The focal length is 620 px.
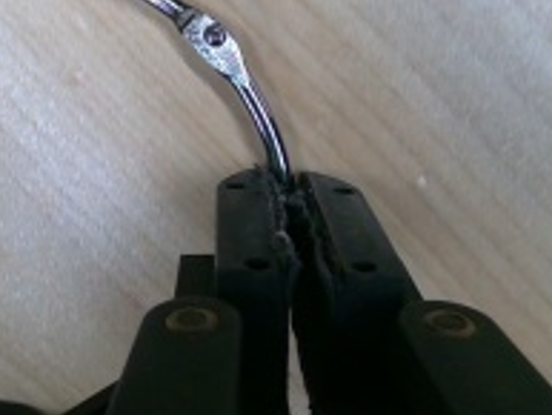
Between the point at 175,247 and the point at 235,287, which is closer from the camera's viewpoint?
the point at 235,287

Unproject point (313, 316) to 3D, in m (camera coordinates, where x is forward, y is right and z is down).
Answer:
(0.082, 0.005, 0.014)

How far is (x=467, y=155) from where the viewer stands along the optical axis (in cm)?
11.0

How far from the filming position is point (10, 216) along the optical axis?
0.104 meters

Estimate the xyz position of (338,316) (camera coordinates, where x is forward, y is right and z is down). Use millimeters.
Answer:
(74, 7, 13)

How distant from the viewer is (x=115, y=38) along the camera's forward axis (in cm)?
9.8

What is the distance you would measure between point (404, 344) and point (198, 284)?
29 mm

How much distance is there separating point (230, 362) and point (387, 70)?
0.196 ft

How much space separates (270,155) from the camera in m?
0.104

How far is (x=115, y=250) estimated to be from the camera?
0.353 ft

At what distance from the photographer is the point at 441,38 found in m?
0.103

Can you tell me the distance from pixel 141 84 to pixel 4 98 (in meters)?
0.023

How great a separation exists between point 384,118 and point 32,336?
0.241ft

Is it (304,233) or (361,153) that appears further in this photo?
(361,153)

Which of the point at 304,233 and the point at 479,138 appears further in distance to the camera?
the point at 479,138

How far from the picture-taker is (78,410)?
0.221ft

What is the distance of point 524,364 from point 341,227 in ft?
0.087

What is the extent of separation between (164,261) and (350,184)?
3.5 centimetres

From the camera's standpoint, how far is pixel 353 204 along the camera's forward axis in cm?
8.5

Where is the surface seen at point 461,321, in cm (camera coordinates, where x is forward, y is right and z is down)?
(7.3, 2.1, 1.3)

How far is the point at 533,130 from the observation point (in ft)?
0.359
